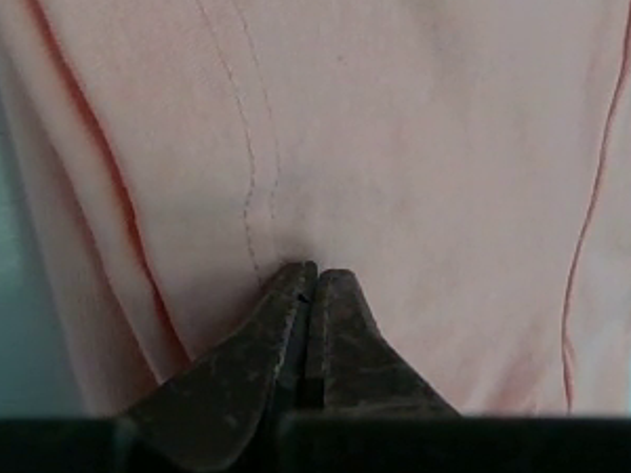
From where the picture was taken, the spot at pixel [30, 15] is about 0.094m away.
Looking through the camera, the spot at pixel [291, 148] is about 0.132m away.
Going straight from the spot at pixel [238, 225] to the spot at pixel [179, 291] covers 0.013m.
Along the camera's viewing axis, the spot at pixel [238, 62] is 0.118m out.
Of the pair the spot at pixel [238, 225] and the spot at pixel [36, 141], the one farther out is the spot at pixel [238, 225].
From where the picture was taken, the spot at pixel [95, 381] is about 0.123m away.
